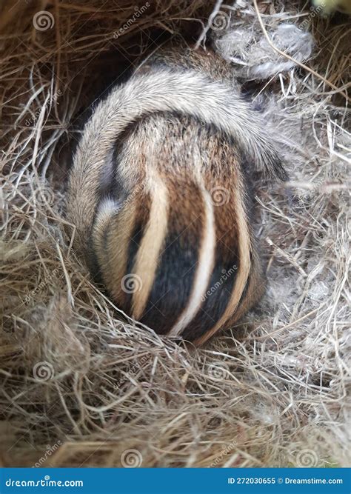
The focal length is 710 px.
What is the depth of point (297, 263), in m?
0.235
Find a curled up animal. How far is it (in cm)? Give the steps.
Pixel: (173, 195)
Edges: (171, 46), (175, 335)
Apparent size = √((175 − 171)² + (335 − 46)²) = 289 px
Real size ≈ 9.0 cm
Distance from the camera = focal length × real size / apparent size = 710 × 9.0 / 289 = 22.1 cm
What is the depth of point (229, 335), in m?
0.226
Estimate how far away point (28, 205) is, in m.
0.224
